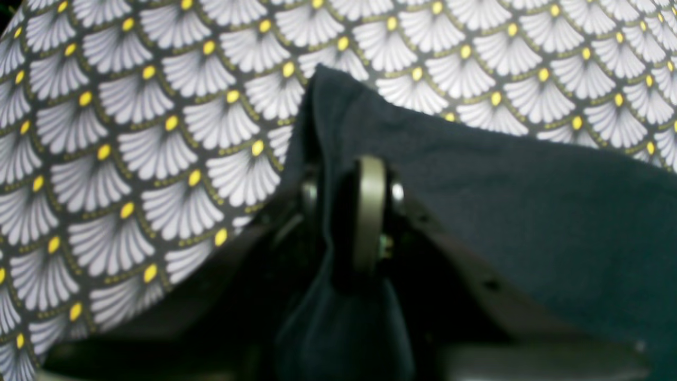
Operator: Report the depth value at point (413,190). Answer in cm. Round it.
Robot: Around 12 cm.
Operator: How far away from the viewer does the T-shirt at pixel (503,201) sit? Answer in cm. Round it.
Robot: Around 12 cm.
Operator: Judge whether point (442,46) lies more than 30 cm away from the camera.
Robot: No.
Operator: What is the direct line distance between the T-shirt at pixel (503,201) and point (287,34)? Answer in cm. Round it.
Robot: Around 12 cm.
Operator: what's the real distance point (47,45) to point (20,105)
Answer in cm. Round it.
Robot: Around 3 cm.
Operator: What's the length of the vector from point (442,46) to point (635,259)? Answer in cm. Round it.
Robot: Around 13 cm.
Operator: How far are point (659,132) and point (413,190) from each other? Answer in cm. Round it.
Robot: Around 13 cm.
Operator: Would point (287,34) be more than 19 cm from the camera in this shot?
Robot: No.
